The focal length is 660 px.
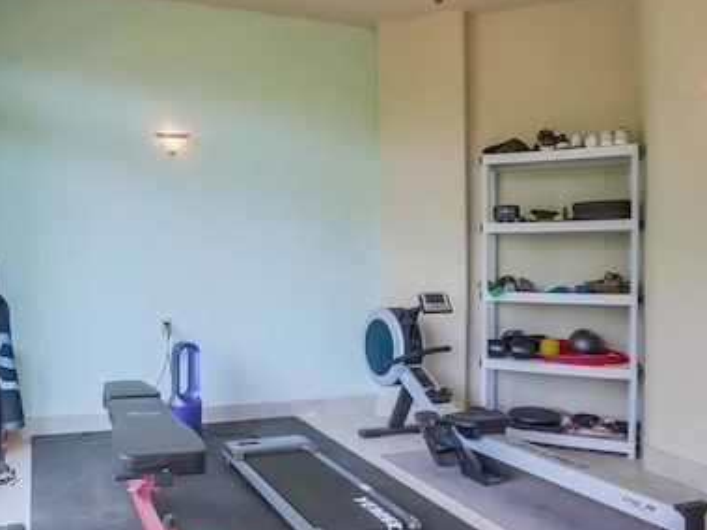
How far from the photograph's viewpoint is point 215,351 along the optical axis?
5217 mm

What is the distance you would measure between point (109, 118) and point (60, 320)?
156 cm

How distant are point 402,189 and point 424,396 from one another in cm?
181

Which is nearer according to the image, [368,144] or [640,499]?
[640,499]

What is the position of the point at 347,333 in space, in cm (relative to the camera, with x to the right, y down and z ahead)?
(-6, 58, 574)

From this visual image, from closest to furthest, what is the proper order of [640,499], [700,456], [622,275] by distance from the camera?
1. [640,499]
2. [700,456]
3. [622,275]

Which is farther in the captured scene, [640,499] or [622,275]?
[622,275]

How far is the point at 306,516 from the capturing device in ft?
10.8

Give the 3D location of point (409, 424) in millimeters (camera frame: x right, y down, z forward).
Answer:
(412, 1231, 5244)

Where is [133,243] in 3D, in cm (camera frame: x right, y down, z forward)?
(-169, -16, 491)

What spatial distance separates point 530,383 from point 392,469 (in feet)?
5.49

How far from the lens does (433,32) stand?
5.53m

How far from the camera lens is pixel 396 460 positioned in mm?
4434

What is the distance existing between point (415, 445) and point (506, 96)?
285 cm

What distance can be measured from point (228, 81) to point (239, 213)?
1.07m

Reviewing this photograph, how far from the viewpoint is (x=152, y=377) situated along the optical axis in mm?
4947

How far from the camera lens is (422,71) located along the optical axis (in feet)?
18.3

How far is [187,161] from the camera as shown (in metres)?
5.11

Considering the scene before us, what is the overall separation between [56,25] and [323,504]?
3.84 m

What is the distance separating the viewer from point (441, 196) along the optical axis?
5.53 metres

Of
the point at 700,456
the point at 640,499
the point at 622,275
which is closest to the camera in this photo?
the point at 640,499

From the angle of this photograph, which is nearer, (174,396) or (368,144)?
(174,396)

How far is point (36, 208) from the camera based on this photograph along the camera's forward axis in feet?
15.0
